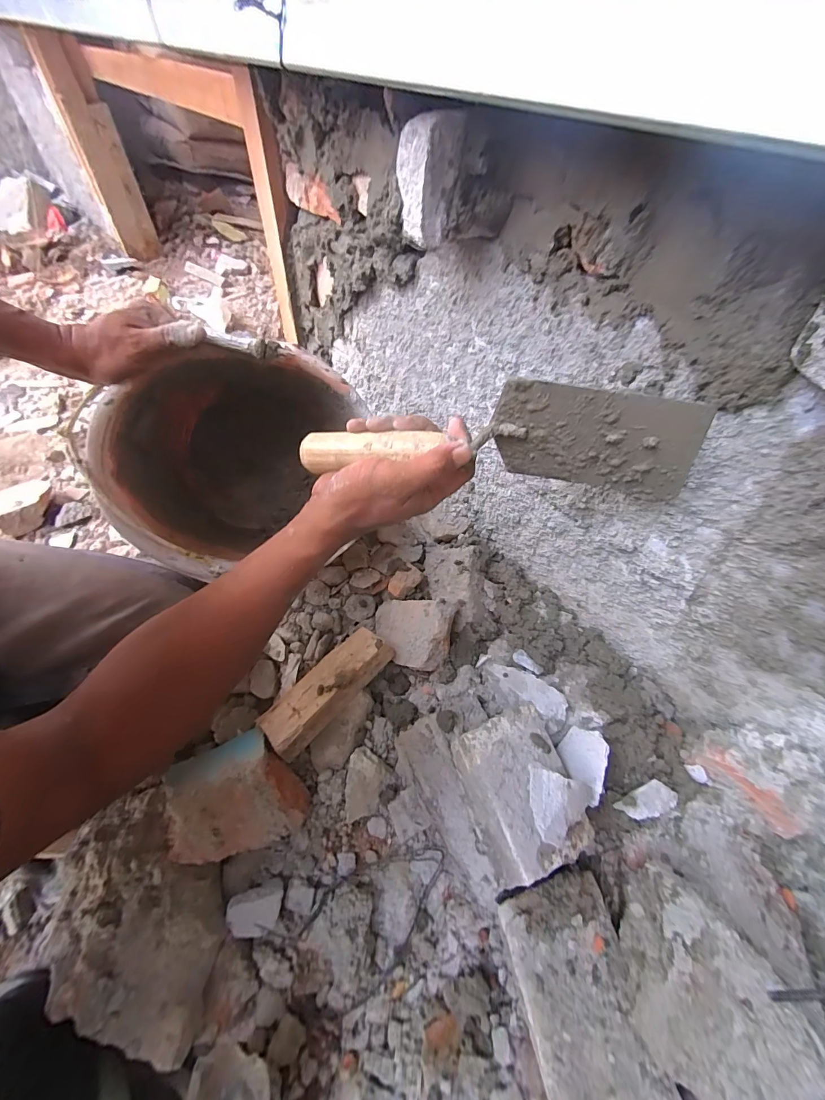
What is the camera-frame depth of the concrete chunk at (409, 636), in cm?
52.0
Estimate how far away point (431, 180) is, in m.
0.293
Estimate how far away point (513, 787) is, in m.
0.343
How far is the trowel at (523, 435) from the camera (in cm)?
31.5
